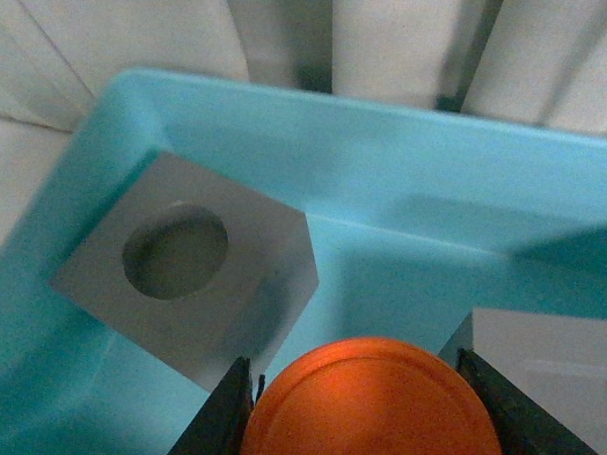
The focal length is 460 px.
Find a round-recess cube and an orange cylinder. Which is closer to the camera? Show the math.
Round-recess cube: at (187, 273), depth ≈ 21.0 cm
Orange cylinder: at (372, 442), depth ≈ 7.9 cm
Depths: 7.9 < 21.0
Answer: orange cylinder
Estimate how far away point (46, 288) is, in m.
0.221
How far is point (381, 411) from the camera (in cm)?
8.0
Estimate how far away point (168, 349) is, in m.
0.187
